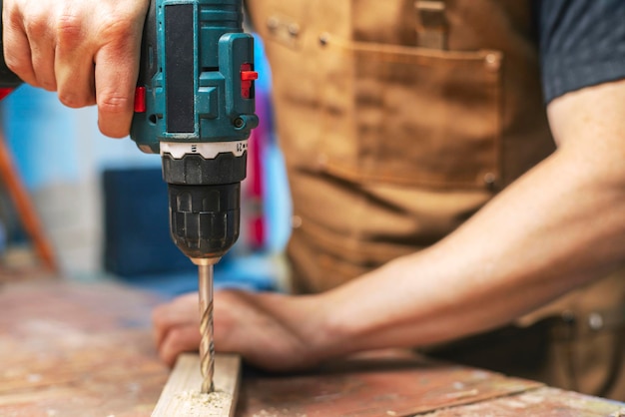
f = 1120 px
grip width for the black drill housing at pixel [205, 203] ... 3.6 centimeters
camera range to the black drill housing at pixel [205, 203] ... 57.1 centimeters
